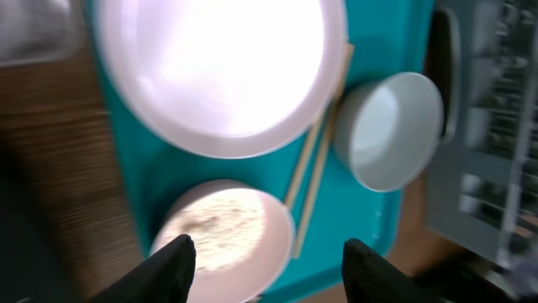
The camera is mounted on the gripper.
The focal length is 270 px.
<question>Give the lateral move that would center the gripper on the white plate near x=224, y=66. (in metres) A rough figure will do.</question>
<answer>left 0.04 m</answer>
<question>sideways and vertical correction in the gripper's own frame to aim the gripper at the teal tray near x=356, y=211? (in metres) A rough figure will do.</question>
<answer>right 0.11 m; down 0.15 m</answer>
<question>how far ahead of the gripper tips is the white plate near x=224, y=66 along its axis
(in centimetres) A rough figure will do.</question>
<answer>16 cm</answer>
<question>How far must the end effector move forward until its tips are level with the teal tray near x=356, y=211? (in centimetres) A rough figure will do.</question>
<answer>21 cm</answer>
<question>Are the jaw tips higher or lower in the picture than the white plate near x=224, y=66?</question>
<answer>lower</answer>
